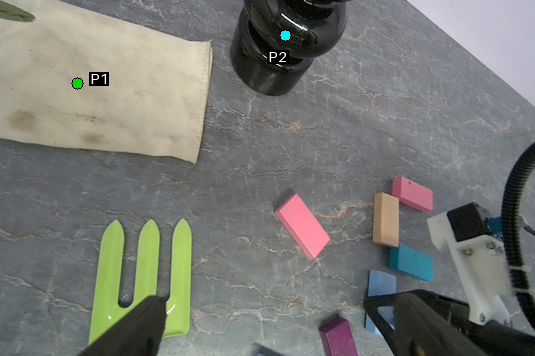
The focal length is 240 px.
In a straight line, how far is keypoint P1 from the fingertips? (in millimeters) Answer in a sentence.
Keypoint P1 is 238 mm away.
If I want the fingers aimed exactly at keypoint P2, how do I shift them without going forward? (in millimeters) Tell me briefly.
Roughly 10 mm right and 93 mm up.
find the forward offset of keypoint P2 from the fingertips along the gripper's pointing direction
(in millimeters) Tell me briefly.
176 mm along the approach axis.
